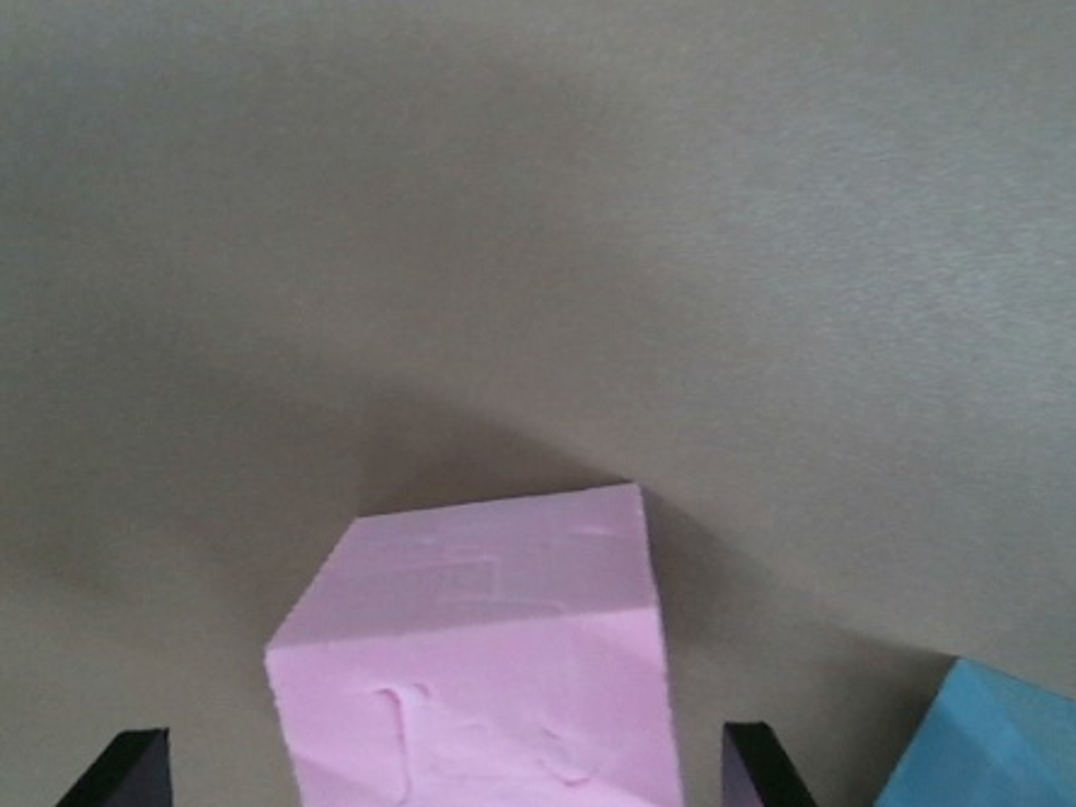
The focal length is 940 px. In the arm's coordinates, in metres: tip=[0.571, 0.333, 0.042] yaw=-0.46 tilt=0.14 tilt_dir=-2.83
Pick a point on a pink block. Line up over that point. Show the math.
Pink block: pixel (484, 718)
Spot straight below the gripper: (447, 742)
Offset right in the image ≈ 0.009 m
Offset up in the image ≈ 0.016 m
Image right, in the arm's axes = (cos(yaw), sin(yaw)) = (cos(-0.46), sin(-0.46)) = (0.896, -0.444)
Image up, in the arm's axes = (-sin(yaw), cos(yaw)) = (0.444, 0.896)
Move = offset right × image right + offset up × image up = 0.009 × (0.896, -0.444) + 0.016 × (0.444, 0.896) = (0.015, 0.010) m
Goal = tip + move = (0.571, 0.333) + (0.015, 0.010) = (0.586, 0.343) m
Length of the move = √(0.015² + 0.010²) = 0.018 m
Lined up before the move (within 0.02 m)? 0.018 < 0.02, so yes
